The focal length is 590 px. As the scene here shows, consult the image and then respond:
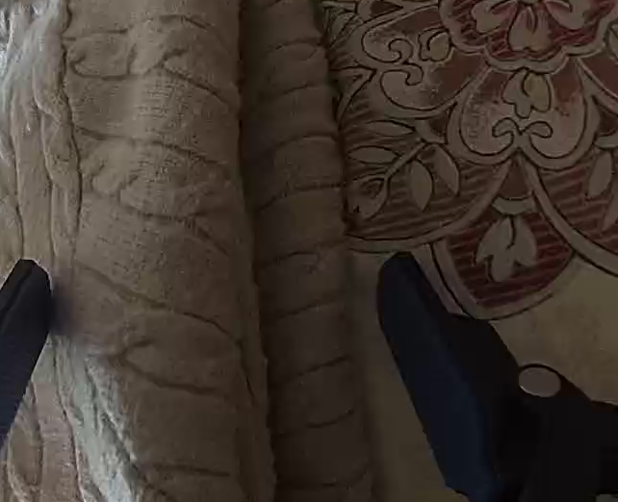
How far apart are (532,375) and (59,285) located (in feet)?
0.300

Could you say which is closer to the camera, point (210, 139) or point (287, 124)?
point (210, 139)

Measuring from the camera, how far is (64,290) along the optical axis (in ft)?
0.371

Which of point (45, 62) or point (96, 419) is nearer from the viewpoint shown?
point (96, 419)

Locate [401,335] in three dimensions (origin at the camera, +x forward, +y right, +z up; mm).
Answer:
(110, 17, -16)

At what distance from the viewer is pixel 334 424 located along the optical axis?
12.5cm

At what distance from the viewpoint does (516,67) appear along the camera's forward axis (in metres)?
0.119

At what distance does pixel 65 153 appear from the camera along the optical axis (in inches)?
4.89

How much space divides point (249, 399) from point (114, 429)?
24 millimetres

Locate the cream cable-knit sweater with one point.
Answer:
(158,221)

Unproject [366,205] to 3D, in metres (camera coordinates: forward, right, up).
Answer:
(0.139, 0.013, 0.010)

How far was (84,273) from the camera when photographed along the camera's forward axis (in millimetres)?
110

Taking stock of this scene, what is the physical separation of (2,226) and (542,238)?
13.0 cm

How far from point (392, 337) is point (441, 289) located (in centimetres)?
1.9

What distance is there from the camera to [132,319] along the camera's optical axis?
3.97 inches

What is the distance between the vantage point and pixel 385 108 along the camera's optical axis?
13.7 cm

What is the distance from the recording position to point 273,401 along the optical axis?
124 mm
